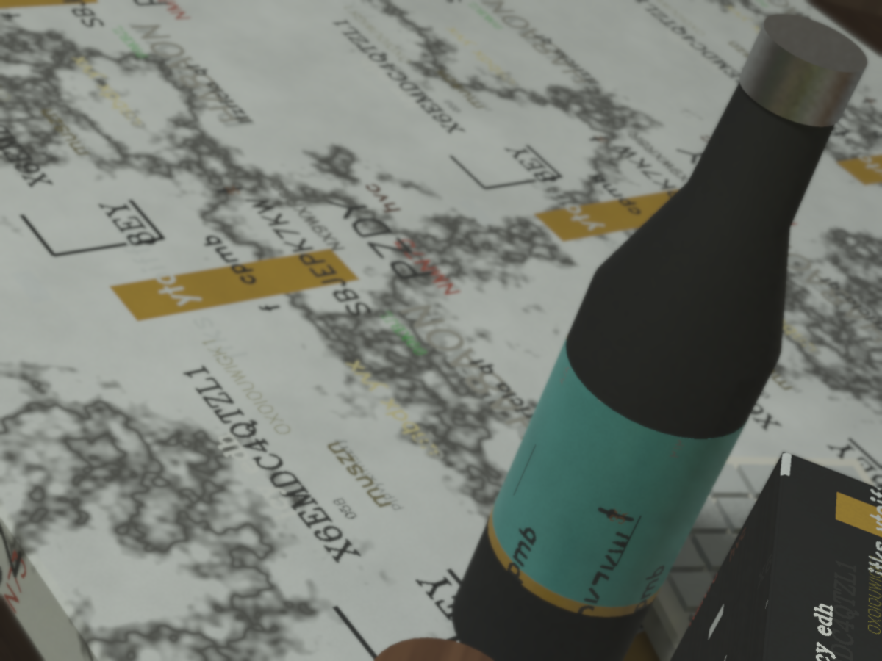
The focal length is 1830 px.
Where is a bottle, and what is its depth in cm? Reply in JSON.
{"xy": [658, 373], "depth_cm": 52.0}
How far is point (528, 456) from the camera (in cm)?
56.5
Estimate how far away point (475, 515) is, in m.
0.658
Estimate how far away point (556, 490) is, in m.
0.554
